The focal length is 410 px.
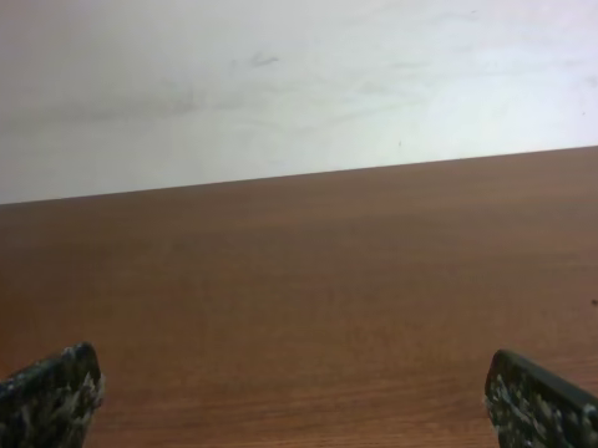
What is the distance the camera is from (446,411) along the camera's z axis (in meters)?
0.263

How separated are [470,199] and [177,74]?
16.69 inches

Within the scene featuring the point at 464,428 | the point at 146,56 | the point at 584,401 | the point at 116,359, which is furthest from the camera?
the point at 146,56

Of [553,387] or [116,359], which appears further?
[116,359]

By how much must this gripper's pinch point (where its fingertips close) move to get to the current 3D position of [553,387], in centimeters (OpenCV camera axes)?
(4.8, -0.3, -2.1)

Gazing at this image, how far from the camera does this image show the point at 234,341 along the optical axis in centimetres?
33.8

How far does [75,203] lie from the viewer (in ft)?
2.059

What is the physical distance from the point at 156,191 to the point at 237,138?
0.155m

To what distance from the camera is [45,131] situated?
1.970 feet

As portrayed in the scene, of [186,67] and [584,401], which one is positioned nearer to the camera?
[584,401]

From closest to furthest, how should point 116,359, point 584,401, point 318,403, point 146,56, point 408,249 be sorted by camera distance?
point 584,401, point 318,403, point 116,359, point 408,249, point 146,56

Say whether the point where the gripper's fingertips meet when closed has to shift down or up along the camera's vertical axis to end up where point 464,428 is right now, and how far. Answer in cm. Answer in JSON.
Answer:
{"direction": "down", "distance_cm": 9.5}

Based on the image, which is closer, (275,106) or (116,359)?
(116,359)

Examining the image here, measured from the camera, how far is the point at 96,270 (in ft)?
1.494

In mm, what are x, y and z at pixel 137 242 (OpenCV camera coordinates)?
(-200, 22, 501)

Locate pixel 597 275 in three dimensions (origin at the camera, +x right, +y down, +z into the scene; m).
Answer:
(0.268, 0.046, 0.358)

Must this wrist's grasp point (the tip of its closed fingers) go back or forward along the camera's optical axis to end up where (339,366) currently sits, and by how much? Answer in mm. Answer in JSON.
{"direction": "forward", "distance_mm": 209}

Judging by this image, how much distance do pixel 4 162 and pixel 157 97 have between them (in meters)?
0.276

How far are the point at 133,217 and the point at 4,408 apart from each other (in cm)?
53.5

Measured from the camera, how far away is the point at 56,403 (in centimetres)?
7.8

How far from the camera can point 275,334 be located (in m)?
0.341

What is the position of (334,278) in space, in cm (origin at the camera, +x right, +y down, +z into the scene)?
(3.5, 5.3, 39.8)

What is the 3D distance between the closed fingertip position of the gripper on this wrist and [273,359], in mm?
235

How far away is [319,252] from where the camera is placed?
44.0cm

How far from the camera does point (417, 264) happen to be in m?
0.401

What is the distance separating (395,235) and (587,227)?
0.201m

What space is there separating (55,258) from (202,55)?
321mm
